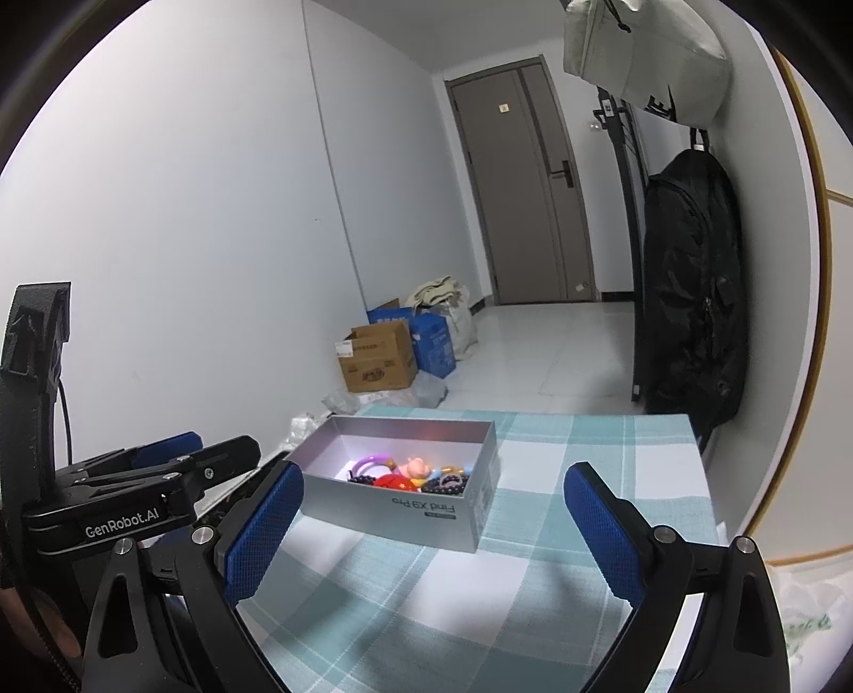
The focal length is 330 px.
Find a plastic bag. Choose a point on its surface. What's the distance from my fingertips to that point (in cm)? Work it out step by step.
Where the fingertips would meet: at (437, 461), depth ~ 12.9 cm
Plastic bag: at (427, 391), depth ~ 127.4 cm
Forward = object depth - fingertip depth = 127.4 - 12.9 = 114.5 cm
Right of the fingertips ~ -2.7 cm
Down from the fingertips ~ 4.3 cm
Distance = sqrt(forward**2 + right**2 + down**2) = sqrt(114.5**2 + (-2.7)**2 + 4.3**2) = 114.6 cm
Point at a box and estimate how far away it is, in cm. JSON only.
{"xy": [421, 518], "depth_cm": 22.0}
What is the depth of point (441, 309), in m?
1.55
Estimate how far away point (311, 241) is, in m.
1.17
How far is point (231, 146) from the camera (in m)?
0.78
